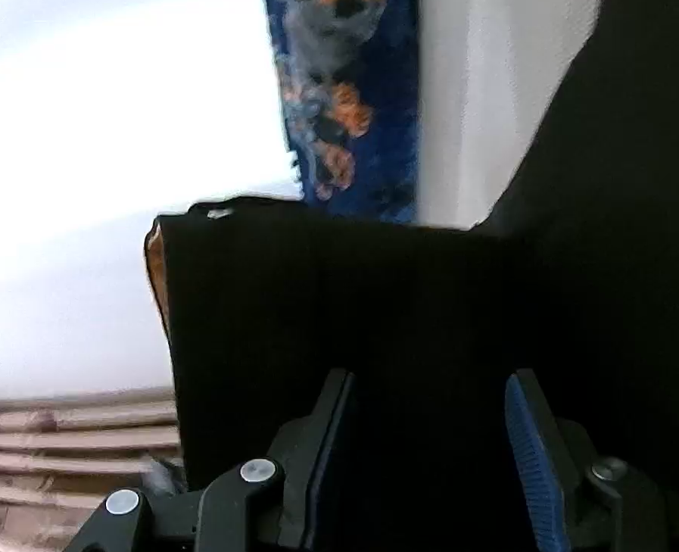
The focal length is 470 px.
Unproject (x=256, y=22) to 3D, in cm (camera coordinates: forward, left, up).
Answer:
(58.2, 13.0, 35.2)

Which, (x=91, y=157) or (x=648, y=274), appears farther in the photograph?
(x=91, y=157)

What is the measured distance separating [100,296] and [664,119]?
1174 millimetres

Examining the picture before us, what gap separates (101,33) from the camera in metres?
0.557

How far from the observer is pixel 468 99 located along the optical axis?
318 millimetres

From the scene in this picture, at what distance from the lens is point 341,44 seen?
0.457 m

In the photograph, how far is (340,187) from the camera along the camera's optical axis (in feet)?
2.143

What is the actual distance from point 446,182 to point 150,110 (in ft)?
1.668

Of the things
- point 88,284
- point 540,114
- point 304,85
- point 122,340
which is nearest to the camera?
point 540,114

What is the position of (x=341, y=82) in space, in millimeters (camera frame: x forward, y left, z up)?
(503, 4, 220)

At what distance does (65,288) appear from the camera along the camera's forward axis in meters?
1.012

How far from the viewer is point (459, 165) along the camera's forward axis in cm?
37.8

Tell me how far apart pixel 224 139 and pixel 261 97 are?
10.3cm

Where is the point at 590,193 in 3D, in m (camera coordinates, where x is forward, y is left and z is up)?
(0.139, -0.084, 0.028)

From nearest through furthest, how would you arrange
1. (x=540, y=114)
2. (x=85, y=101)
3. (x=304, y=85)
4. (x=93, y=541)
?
(x=93, y=541) < (x=540, y=114) < (x=304, y=85) < (x=85, y=101)

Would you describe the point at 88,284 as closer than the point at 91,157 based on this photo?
No

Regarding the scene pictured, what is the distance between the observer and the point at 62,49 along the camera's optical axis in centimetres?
56.2

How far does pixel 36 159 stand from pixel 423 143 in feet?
2.283

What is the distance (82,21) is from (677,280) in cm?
74.6

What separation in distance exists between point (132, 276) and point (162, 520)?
102.3cm

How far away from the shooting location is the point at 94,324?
1.143m

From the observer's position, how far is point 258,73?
0.650 metres

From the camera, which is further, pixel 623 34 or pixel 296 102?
pixel 296 102
